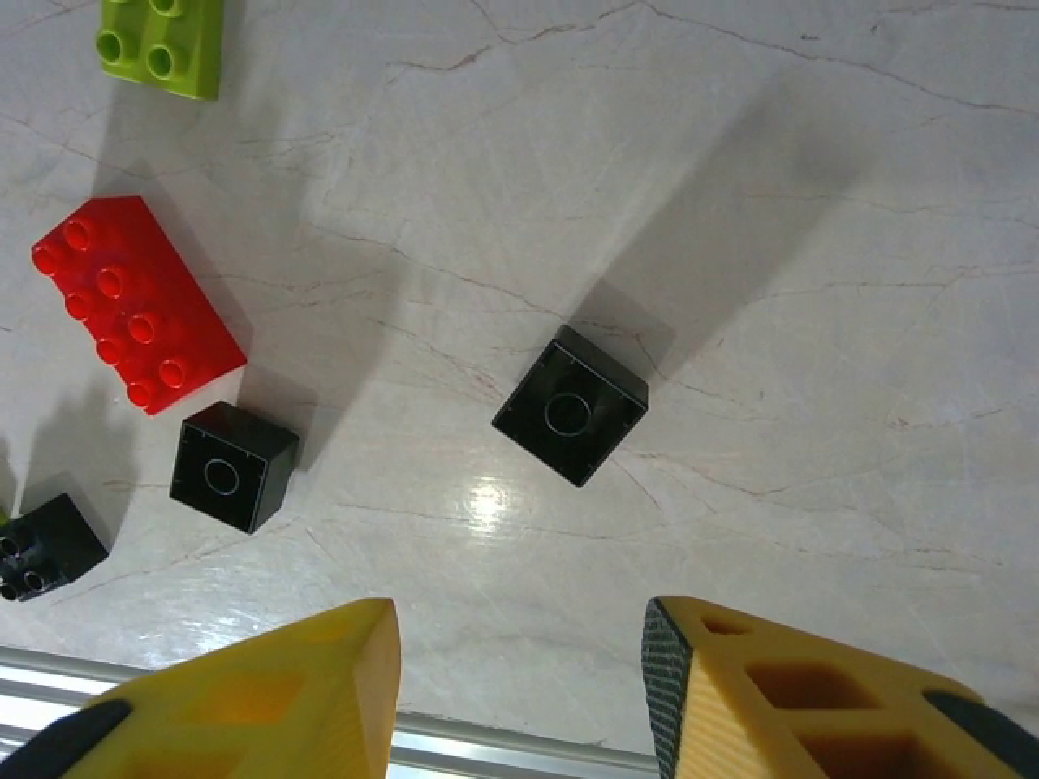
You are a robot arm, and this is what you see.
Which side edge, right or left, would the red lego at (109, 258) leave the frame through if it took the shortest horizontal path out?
left
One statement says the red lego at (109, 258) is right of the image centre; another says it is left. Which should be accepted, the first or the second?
the second
